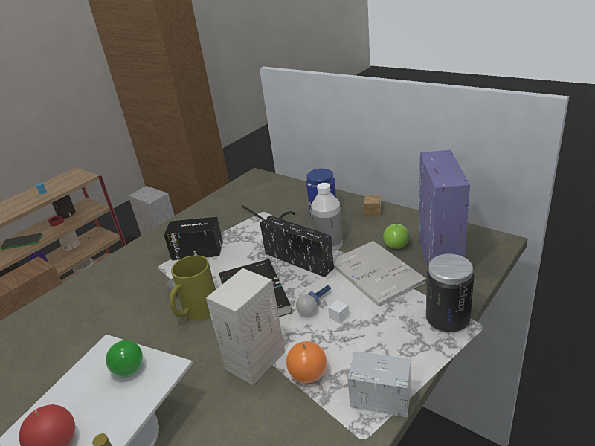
Depth estimate for the box at (247, 325), please.
[a] 389 mm
[b] 831 mm
=> b
Is the jar at (449, 292) out past 400 mm from the camera?
[a] No
[b] Yes
=> b
is the point at (437, 158) more distant from the lens than the point at (470, 300)
[a] Yes
[b] No
=> a
the depth at the point at (387, 234)?
[a] 1668 mm
[b] 575 mm
[c] 1169 mm
[d] 820 mm
=> c
Can you tell how far the point at (445, 249) is from the camera?
[a] 1031 mm
[b] 511 mm
=> a
Quick one: depth of the point at (350, 387)?
[a] 800 mm
[b] 1418 mm
=> a
